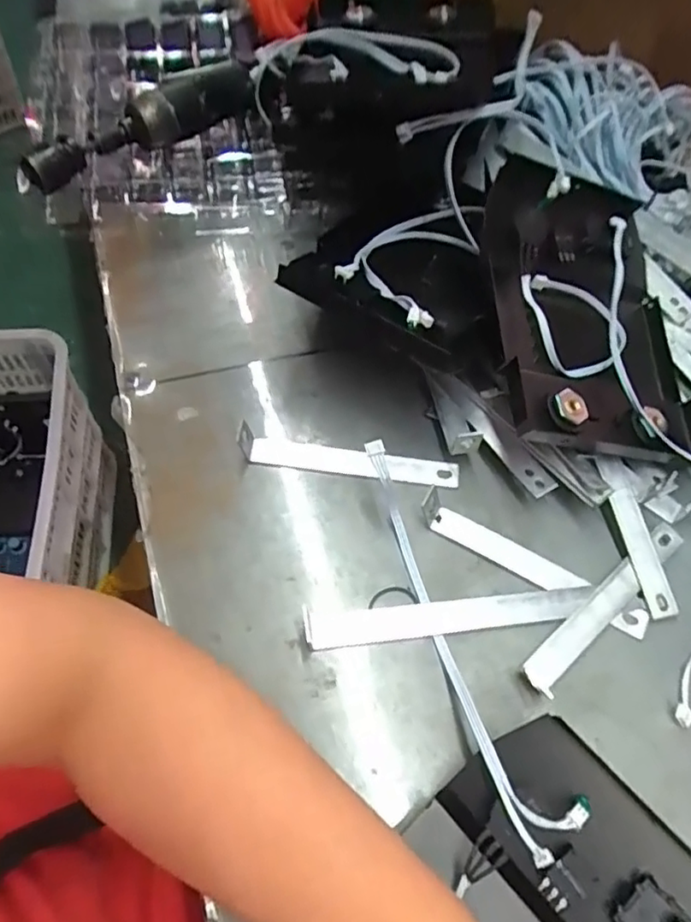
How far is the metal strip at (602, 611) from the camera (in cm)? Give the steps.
Opposite edges: (668, 525), (533, 687)
Actual size ≈ 12.4 cm
Apparent size = √((668 - 533)² + (687 - 525)²) = 211 px
Focal length ≈ 610 px
Distance = focal length × actual size / apparent size = 610 × 12.4 / 211 = 35.8 cm
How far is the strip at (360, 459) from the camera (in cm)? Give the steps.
Opposite edges: (238, 441), (458, 484)
Actual size ≈ 14.7 cm
Apparent size = √((458 - 238)² + (484 - 441)²) = 224 px
Distance = focal length × actual size / apparent size = 610 × 14.7 / 224 = 40.0 cm
